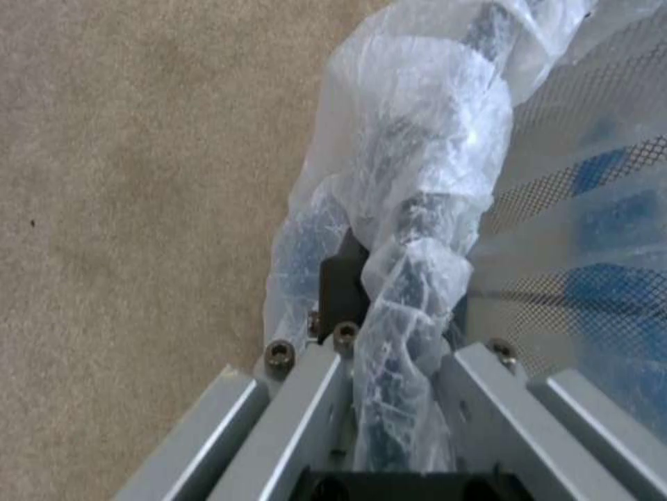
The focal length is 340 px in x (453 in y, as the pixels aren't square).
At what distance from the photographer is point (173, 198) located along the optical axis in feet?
1.162

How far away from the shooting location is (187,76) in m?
0.369

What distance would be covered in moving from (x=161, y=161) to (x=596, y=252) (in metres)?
0.379

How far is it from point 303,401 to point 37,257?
360 millimetres

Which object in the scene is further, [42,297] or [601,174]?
[42,297]

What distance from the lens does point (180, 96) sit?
365 millimetres

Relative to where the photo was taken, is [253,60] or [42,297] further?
[253,60]

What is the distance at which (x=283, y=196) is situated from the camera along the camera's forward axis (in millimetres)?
395

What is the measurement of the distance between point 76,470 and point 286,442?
13.93 inches

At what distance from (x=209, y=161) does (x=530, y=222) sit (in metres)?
0.308

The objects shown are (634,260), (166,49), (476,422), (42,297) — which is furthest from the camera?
(166,49)

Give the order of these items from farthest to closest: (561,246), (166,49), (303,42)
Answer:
(303,42), (166,49), (561,246)

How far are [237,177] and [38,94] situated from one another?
196mm

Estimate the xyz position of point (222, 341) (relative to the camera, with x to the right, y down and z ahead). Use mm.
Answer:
(-117, 70, 363)

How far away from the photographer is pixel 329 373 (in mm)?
89

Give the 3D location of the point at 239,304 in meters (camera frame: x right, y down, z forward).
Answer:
(-0.101, 0.041, 0.371)

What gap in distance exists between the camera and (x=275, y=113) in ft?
1.308

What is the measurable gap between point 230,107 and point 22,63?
0.642ft

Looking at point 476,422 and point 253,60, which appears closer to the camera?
point 476,422

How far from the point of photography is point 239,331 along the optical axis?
370mm

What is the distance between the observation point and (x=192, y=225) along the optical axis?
35.8 cm

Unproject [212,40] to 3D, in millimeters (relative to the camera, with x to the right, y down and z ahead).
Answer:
(-137, -183, 385)

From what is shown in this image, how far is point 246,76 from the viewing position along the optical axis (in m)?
0.392
